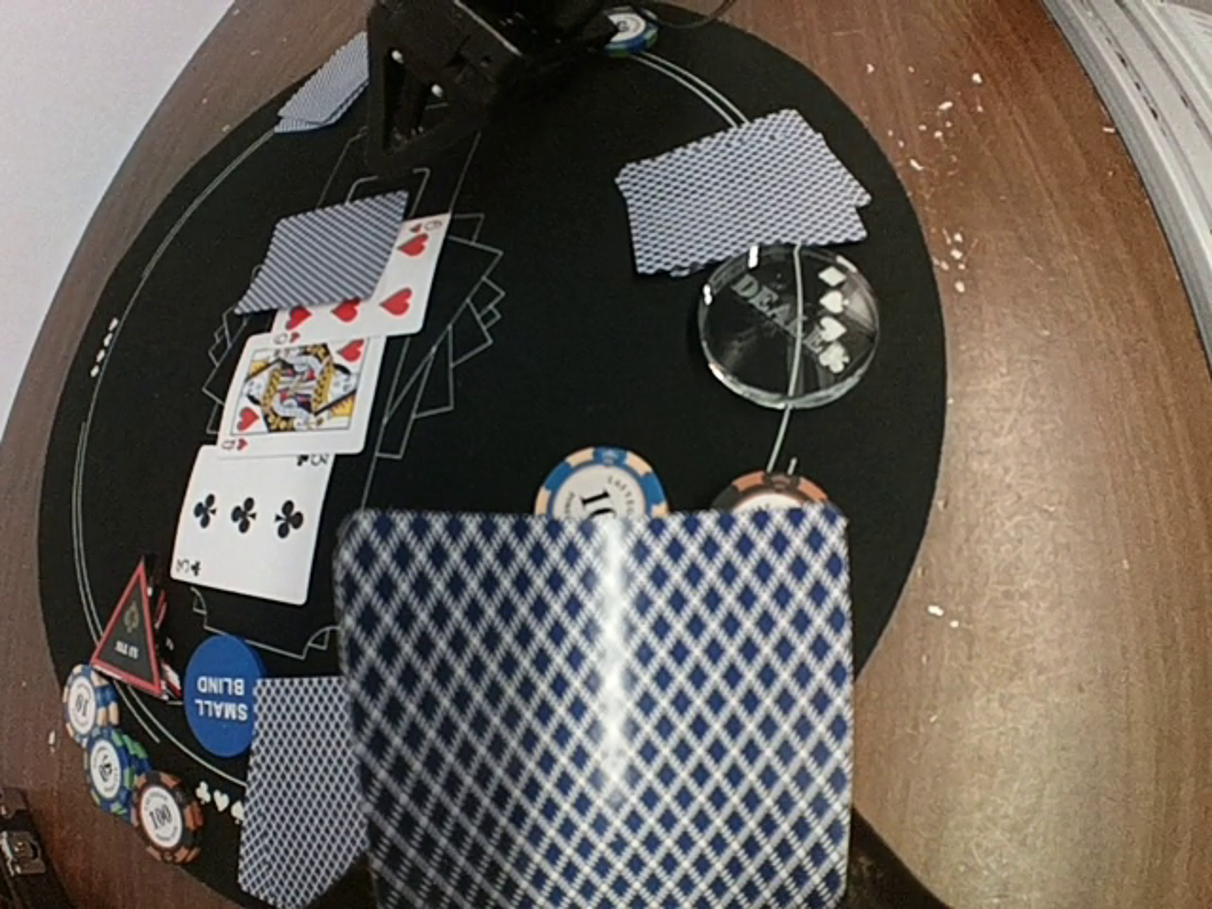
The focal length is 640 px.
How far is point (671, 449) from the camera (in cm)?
20.0
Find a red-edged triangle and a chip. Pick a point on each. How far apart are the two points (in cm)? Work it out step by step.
Red-edged triangle: at (124, 654), depth ≈ 21.3 cm
Chip: at (595, 481), depth ≈ 19.2 cm
Offset across the image ≈ 22.4 cm
Depth offset = 21.3 − 19.2 = 2.1 cm
Total distance = √(offset across the image² + depth offset²) = √(22.4² + 2.1²) = 22.5 cm
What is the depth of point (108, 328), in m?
0.306
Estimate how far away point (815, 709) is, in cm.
6.6
